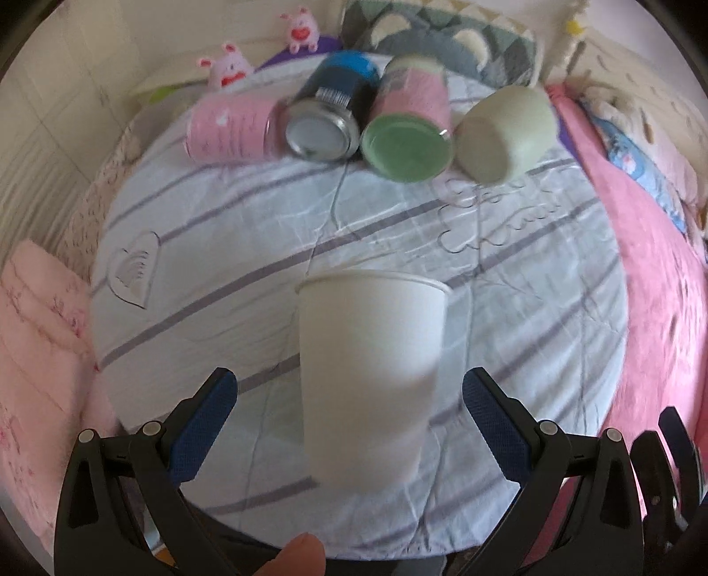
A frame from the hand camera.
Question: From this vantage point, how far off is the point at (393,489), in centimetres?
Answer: Its depth is about 12.3 centimetres.

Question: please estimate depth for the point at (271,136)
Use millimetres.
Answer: It's 171 millimetres away.

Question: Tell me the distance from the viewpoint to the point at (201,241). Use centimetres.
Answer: Its depth is about 17.4 centimetres.

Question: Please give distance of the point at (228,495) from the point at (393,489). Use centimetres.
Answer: It comes to 9.8 centimetres.

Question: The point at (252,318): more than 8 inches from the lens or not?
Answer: No

